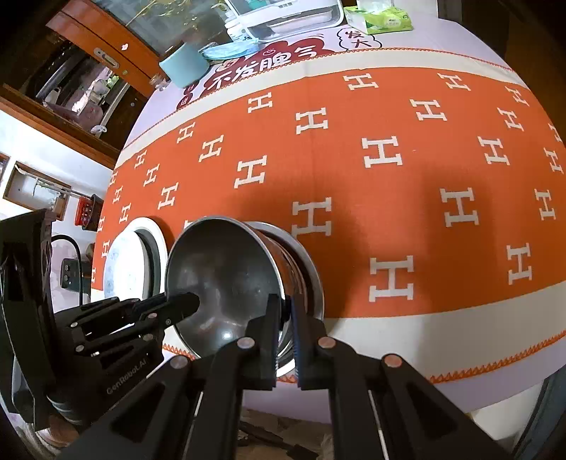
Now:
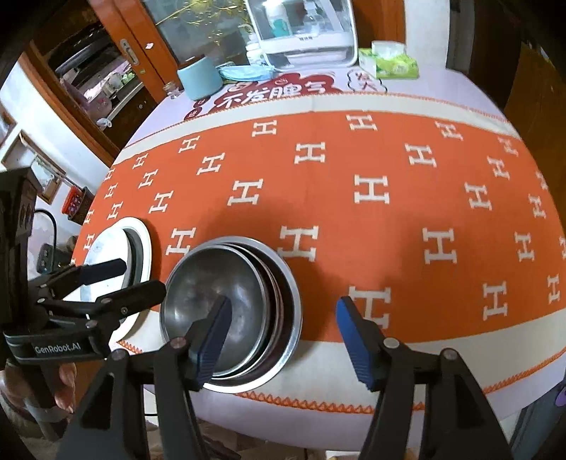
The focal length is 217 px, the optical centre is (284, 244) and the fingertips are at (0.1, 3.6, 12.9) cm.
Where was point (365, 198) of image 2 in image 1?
[376, 162]
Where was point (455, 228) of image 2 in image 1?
[473, 186]
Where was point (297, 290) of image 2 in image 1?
[315, 268]
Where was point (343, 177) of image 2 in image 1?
[350, 142]
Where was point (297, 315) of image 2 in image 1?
[318, 294]
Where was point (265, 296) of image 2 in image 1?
[282, 280]
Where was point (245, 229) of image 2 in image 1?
[255, 210]
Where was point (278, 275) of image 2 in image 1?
[293, 258]
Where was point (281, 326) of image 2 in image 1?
[306, 308]
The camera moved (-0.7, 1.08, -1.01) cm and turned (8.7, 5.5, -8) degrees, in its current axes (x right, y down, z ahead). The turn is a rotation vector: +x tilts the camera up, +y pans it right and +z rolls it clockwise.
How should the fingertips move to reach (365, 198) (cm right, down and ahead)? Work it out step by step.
In image 1: (376, 162)
Lens distortion: too large to triangulate
Depth ~ 24.9 cm
Right of the camera ~ 9.9 cm
Down from the camera ~ -5.6 cm
Offset = (right, down, depth) - fingertips = (9.9, -5.6, 24.9) - (0.1, 3.6, 12.9) = (9.8, -9.2, 12.0) cm
Would the fingertips close on that exact spot? no
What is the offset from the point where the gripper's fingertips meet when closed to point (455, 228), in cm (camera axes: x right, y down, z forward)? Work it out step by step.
In image 1: (473, 186)
Lens distortion: too large to triangulate
Depth ~ 20.4 cm
Right of the camera ~ 20.8 cm
Down from the camera ~ -1.9 cm
Offset = (right, down, depth) - fingertips = (20.8, -1.9, 20.4) - (0.1, 3.6, 12.9) = (20.7, -5.5, 7.5) cm
Would the fingertips close on that exact spot? no
